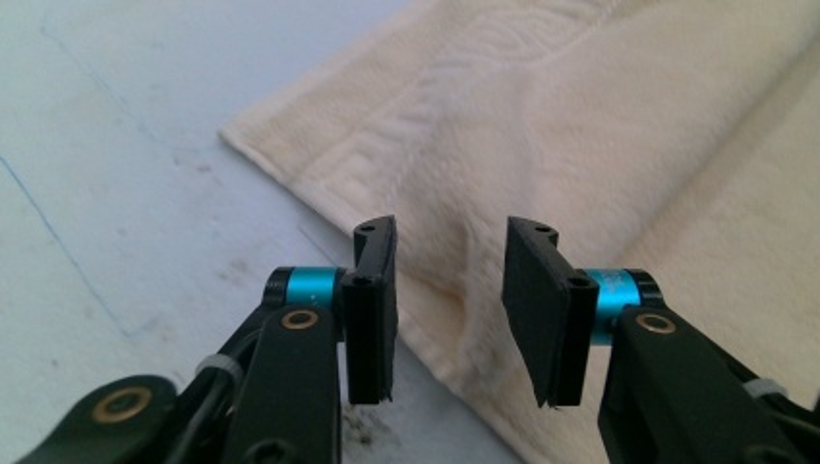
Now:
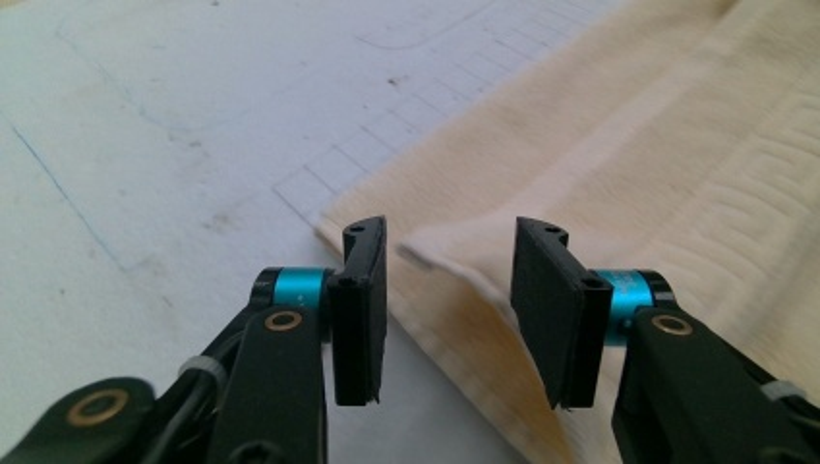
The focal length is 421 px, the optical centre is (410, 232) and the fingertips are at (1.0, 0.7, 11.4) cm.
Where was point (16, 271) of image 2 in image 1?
[1, 337]
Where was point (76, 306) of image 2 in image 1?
[72, 382]
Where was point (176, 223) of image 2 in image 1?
[187, 272]
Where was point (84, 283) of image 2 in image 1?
[81, 352]
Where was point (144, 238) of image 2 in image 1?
[148, 292]
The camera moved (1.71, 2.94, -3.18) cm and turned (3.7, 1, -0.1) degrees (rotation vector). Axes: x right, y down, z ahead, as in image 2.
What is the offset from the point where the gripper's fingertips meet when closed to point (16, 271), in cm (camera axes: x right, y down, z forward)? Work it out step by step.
Match in image 1: (1, 337)
Lens distortion: small
With the camera's turn undone = (1, 337) rotated by (-3.7, -1, 0.1) degrees = (-22, 368)
Parallax in y = 368 - 271 = 97 px
Pixels from centre = 368 - 232 = 136 px
Depth = (focal length * move down - pixels from centre * move ahead) / parallax = (421 * 2.94 - 136 * (-3.18)) / 97 = (1237.74 - (-432.48)) / 97 = 1670.22 / 97 = 17.2 cm
Right of the camera: about -16.3 cm
Down from the camera: about 1.6 cm
Offset = (right, down, depth) - fingertips = (-16.3, 1.6, 17.2) - (1.0, 0.7, 11.4) = (-17.3, 0.9, 5.8) cm
Is that point where the fingertips would close? no
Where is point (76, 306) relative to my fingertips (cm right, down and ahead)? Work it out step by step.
Match in image 1: (72, 382)
Lens distortion: small
With the camera's turn undone = (72, 382) rotated by (-3.7, -1, 0.1) degrees = (50, 415)
Parallax in y = 415 - 306 = 109 px
Pixels from centre = 415 - 232 = 183 px
Depth = (focal length * move down - pixels from centre * move ahead) / parallax = (421 * 2.94 - 183 * (-3.18)) / 109 = (1237.74 - (-581.94)) / 109 = 1819.68 / 109 = 16.7 cm
Right of the camera: about -13.4 cm
Down from the camera: about 3.0 cm
Offset = (right, down, depth) - fingertips = (-13.4, 3.0, 16.7) - (1.0, 0.7, 11.4) = (-14.4, 2.3, 5.3) cm
Is that point where the fingertips would close? no
